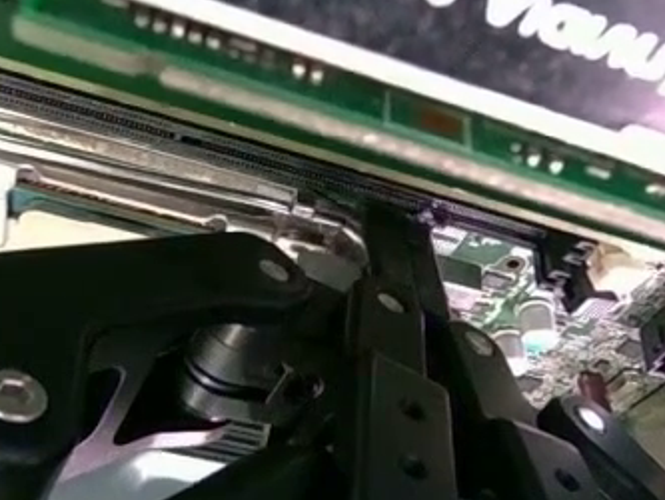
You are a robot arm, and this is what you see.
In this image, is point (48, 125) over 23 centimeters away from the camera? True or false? False.
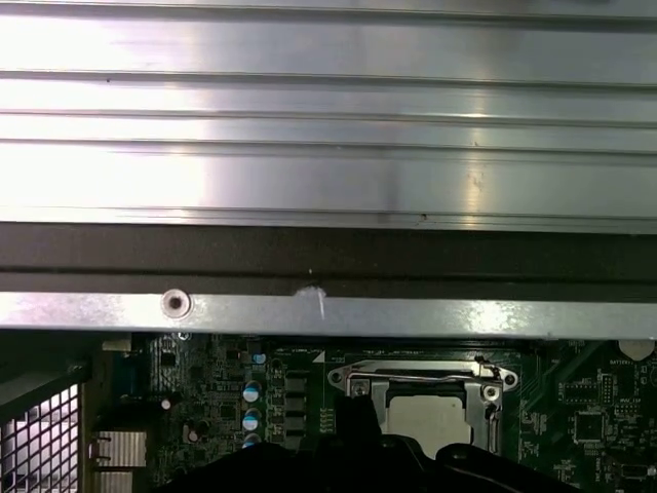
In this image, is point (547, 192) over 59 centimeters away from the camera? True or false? False.
